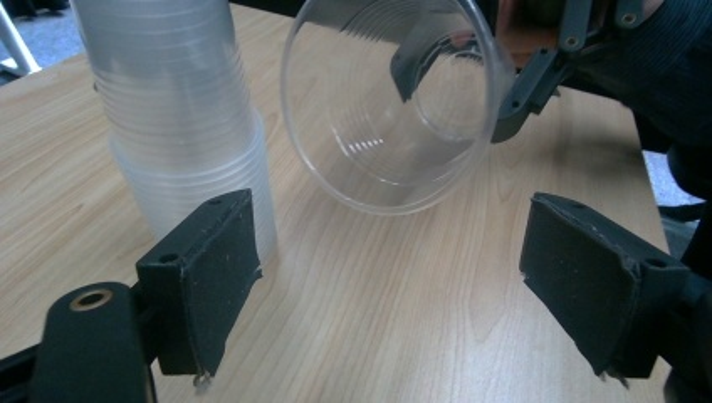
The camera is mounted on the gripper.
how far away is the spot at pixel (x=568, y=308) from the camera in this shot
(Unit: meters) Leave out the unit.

0.082

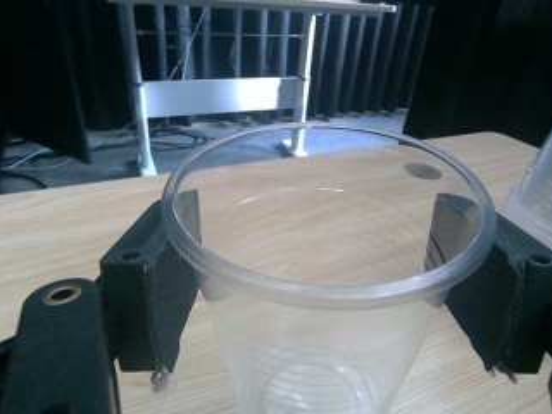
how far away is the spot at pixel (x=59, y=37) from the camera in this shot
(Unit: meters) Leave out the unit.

1.256

